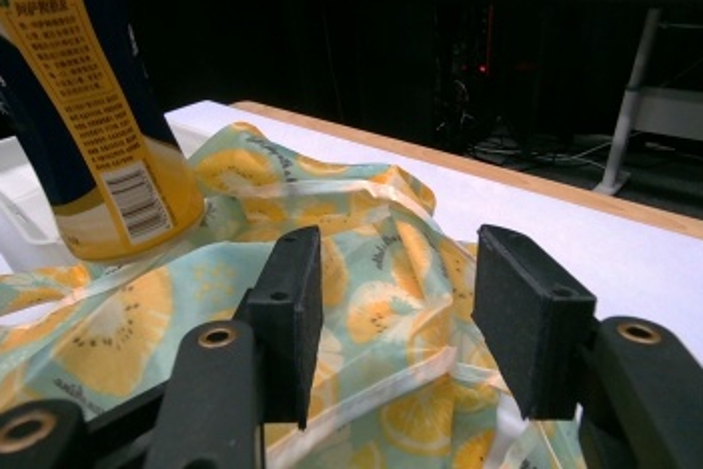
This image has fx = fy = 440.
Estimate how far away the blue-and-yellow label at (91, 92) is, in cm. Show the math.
True size ≈ 4.9 cm
Opposite edges: (17, 136), (140, 65)
Apparent size = √((140 - 17)² + (136 - 65)²) = 142 px
Distance from the camera = focal length × true size / apparent size = 440 × 4.9 / 142 = 15.2 cm
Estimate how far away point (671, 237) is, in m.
0.335
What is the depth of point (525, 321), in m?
0.077
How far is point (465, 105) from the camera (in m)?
1.982
